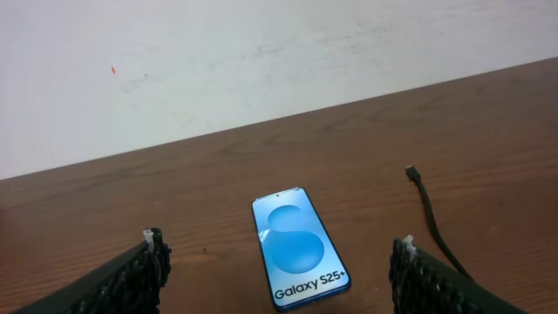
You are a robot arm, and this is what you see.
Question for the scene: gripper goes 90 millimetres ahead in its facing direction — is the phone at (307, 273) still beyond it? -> Yes
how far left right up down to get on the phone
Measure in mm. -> 26 to the right; 147 down
